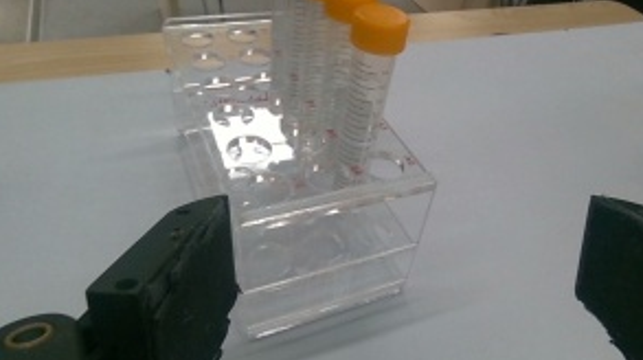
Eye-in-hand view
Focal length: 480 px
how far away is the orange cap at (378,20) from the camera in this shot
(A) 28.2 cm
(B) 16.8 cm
B
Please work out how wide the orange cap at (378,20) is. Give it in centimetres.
2.0 cm.
